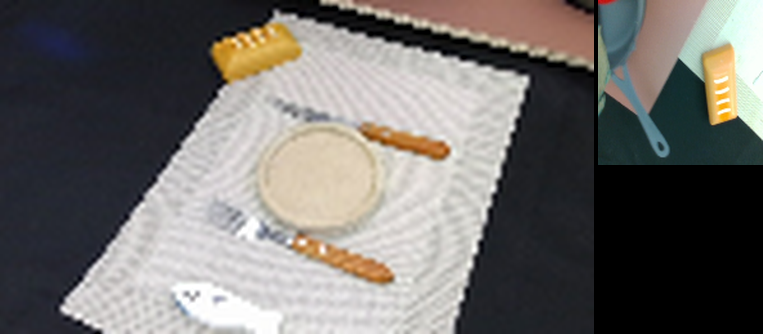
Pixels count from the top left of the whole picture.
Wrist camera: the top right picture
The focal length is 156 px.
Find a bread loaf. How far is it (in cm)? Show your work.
Position in the image: (721, 84)
Edge pixels: (705, 85), (735, 83)
Span in the image = √((735 − 705)² + (85 − 83)²) = 30 px
Physical span ≈ 4.6 cm
Distance = focal length × physical span ÷ span in the image = 156 × 4.6 ÷ 30 = 23.9 cm
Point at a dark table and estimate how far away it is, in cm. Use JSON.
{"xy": [695, 138], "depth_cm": 31.5}
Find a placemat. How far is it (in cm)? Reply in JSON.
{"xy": [736, 32], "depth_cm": 25.4}
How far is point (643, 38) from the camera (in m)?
0.227
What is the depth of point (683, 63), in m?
0.265
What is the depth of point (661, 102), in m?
0.285
